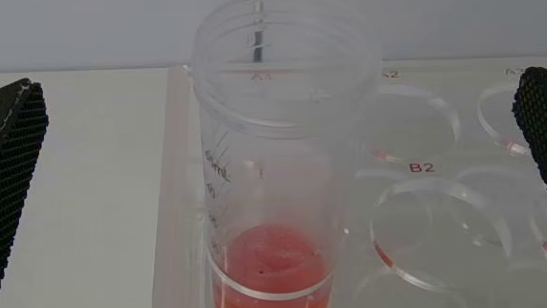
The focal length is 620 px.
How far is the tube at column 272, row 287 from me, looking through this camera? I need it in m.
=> 0.140 meters.
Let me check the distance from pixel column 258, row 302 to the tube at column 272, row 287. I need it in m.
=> 0.005 meters.
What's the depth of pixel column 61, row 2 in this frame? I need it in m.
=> 0.265 meters.
